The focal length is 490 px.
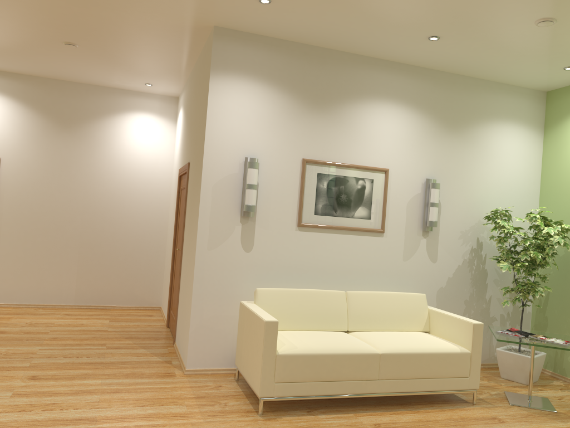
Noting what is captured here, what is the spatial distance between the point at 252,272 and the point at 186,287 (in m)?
0.77

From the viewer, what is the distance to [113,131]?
750cm

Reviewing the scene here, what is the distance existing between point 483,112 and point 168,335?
4643 mm

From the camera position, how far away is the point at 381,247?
534 cm

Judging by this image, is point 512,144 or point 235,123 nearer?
point 235,123

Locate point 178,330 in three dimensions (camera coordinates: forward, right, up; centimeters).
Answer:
(551, -119, -130)

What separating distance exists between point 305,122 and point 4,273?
5.01 m

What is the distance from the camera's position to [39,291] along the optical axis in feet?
23.6

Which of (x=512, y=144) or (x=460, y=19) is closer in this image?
(x=460, y=19)

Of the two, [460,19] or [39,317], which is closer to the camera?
[460,19]

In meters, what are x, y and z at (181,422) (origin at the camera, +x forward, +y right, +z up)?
(3.61, -0.76, -1.52)

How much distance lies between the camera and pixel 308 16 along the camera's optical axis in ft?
14.4

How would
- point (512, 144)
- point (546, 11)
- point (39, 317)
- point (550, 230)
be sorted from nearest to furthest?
point (546, 11) < point (550, 230) < point (512, 144) < point (39, 317)

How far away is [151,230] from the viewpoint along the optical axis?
7.68 m

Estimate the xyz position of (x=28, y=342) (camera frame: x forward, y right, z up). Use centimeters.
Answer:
(536, -279, -139)

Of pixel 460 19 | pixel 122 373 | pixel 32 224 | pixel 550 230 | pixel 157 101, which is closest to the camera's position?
pixel 460 19

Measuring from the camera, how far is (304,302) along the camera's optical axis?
4.67 metres

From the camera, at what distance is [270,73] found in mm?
4940

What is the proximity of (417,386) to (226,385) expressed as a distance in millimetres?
1696

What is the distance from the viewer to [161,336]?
6.08m

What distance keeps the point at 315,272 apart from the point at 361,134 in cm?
155

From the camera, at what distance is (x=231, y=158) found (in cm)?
483

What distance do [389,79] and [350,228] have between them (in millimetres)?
1683
